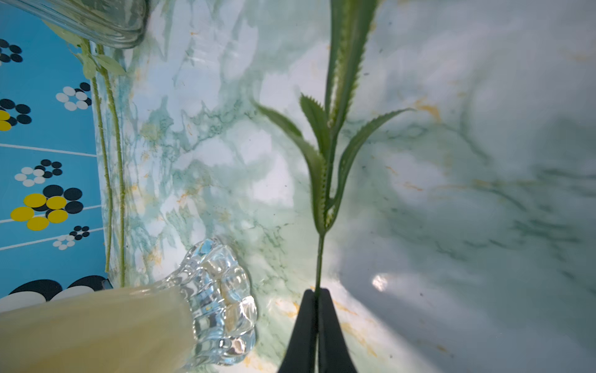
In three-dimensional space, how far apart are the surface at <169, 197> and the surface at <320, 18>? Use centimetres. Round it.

22

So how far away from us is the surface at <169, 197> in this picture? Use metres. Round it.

0.22

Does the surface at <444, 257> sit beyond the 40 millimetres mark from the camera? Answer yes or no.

Yes.

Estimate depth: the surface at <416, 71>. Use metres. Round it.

0.08

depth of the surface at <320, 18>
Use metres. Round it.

0.10

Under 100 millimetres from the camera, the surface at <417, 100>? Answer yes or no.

Yes.

